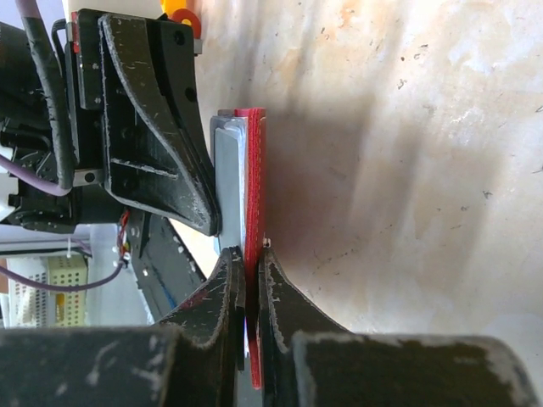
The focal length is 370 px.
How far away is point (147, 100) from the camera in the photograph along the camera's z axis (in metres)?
0.190

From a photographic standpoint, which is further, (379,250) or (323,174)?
(323,174)

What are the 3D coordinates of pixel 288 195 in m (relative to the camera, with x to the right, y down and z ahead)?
(0.009, -0.005, 0.211)

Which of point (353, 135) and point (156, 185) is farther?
point (156, 185)

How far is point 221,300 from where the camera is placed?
0.297ft

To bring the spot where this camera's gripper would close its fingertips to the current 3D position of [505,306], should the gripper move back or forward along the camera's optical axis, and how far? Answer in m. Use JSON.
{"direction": "back", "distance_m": 0.033}

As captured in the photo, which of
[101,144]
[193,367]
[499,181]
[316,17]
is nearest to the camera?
[193,367]

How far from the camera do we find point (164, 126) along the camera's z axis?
0.189 meters

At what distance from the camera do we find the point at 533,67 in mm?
110

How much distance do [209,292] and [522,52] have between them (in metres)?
0.117

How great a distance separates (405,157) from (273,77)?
0.109 meters

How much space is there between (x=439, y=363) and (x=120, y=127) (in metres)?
0.209

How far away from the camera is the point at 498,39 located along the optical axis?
0.118 m

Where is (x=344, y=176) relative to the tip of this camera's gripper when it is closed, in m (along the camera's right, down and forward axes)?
(0.042, -0.034, 0.025)

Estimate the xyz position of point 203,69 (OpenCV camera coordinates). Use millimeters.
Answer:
(-58, -113, 309)

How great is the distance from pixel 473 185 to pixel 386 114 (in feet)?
0.154

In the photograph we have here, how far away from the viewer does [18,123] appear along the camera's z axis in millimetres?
262

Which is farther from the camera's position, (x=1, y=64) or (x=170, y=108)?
(x=1, y=64)

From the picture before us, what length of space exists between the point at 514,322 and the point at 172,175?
15.8 centimetres

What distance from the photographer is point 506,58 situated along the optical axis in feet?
0.380

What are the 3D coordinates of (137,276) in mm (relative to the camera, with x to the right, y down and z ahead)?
(-173, 94, 466)

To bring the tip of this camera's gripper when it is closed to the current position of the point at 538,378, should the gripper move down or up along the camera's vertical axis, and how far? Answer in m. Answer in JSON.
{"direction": "down", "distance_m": 0.030}

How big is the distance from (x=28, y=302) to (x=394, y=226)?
934mm

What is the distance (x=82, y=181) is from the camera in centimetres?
21.4

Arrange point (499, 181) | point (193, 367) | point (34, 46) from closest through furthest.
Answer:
point (193, 367) < point (499, 181) < point (34, 46)

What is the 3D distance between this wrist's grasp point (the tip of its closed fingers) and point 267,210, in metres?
0.081

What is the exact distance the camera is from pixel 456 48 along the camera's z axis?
12.9 cm
